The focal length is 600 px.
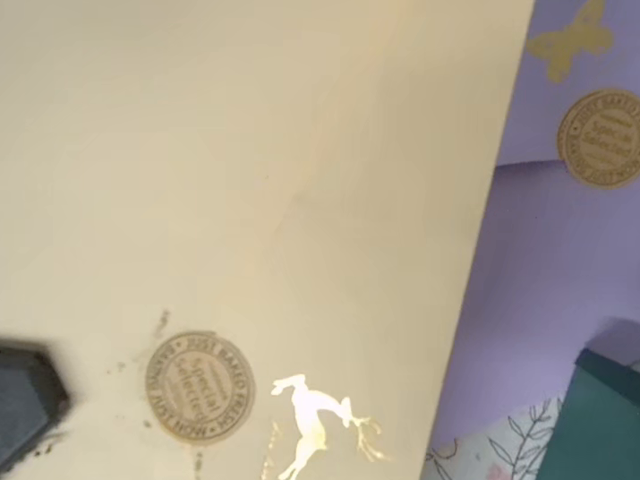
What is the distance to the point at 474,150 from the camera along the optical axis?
125 mm

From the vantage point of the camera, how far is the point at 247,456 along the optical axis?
0.14m

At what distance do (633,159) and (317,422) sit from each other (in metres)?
0.11

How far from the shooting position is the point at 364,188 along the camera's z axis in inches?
5.18

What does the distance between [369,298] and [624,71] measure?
0.10m

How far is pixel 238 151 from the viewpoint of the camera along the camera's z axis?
0.14 m

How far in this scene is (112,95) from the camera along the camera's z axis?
0.14m

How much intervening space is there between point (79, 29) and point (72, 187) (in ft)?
0.10

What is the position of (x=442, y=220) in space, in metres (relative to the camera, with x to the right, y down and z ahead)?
(0.027, -0.004, 0.128)

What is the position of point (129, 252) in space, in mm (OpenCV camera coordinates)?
(-40, 3, 145)

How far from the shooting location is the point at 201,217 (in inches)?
5.53

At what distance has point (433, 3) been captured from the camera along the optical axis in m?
0.12

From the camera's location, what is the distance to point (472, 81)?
0.407 ft

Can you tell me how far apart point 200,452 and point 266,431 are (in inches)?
0.65

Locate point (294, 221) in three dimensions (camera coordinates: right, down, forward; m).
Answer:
(-0.004, -0.003, 0.136)

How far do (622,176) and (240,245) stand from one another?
10.4 cm

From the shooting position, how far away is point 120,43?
0.456 feet

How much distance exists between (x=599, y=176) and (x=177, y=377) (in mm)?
121
